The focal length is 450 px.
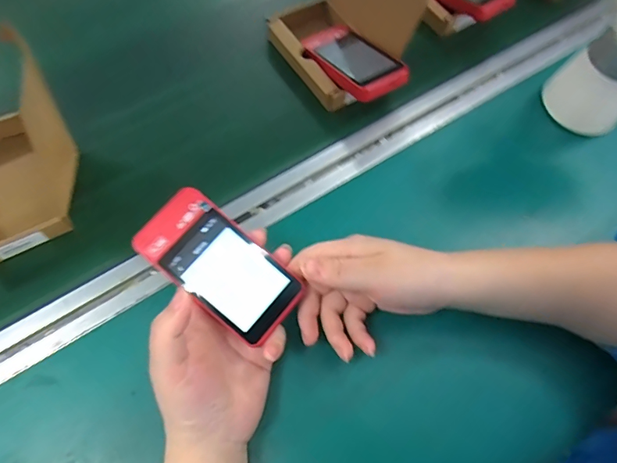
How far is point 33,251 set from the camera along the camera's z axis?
41.6 centimetres

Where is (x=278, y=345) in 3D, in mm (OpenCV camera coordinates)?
(-22, 82, 325)

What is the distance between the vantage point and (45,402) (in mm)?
353

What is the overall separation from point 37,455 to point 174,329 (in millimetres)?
169

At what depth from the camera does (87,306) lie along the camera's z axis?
0.395 metres

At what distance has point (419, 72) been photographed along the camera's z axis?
53.8cm

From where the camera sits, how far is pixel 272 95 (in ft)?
1.729

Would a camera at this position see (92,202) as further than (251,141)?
No

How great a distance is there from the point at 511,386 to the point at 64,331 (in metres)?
0.381

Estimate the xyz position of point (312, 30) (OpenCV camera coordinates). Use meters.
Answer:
(0.005, -0.252, 0.567)

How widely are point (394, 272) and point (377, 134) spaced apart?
21.8cm

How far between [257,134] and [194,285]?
24.4cm

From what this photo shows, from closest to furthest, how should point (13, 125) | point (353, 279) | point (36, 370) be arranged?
point (353, 279) < point (36, 370) < point (13, 125)

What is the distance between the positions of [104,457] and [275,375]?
0.464 feet

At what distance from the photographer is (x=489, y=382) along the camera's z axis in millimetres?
382

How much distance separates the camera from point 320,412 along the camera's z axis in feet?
1.175

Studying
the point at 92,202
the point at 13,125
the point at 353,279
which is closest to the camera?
the point at 353,279

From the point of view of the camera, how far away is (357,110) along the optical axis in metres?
0.503

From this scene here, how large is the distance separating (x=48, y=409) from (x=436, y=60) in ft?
1.762

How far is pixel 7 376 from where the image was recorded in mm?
361

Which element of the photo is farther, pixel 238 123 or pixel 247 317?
pixel 238 123

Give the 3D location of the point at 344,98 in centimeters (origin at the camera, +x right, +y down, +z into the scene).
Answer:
(4.0, -14.8, 50.3)

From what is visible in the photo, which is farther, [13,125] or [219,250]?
[13,125]
